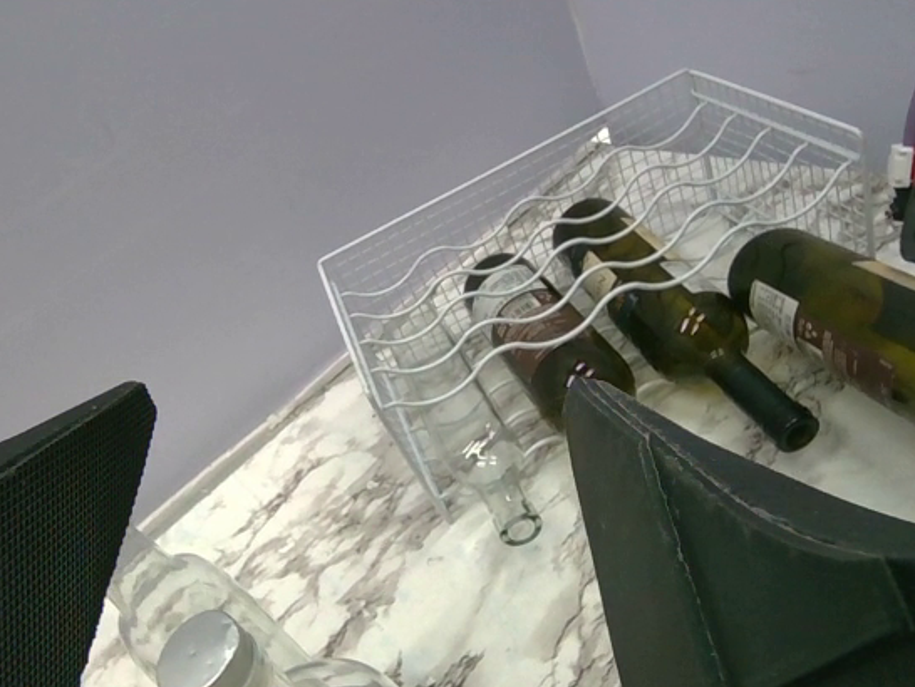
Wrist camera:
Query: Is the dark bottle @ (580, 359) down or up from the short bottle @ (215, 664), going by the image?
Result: up
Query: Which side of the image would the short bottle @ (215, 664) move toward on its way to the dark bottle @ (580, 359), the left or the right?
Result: right
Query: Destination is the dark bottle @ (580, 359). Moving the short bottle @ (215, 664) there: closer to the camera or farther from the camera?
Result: farther
